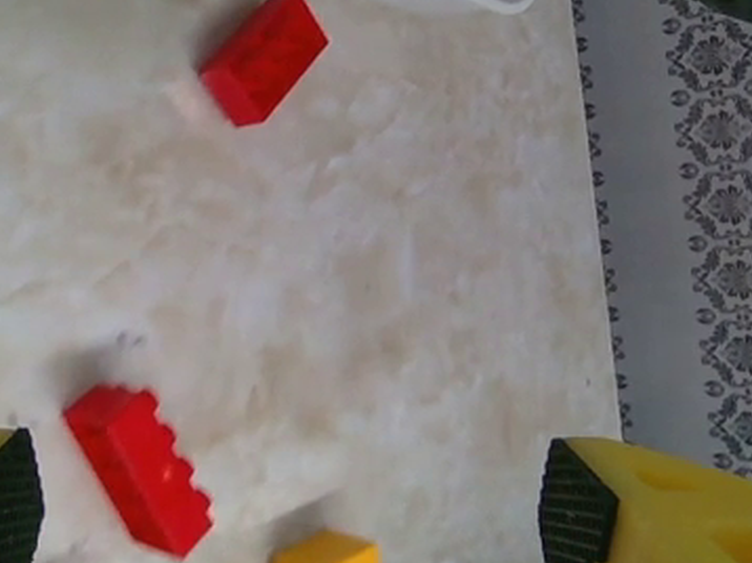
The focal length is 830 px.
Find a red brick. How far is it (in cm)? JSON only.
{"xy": [141, 465], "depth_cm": 29.5}
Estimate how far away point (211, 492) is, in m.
0.354
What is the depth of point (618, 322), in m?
0.719
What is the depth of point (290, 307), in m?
0.398
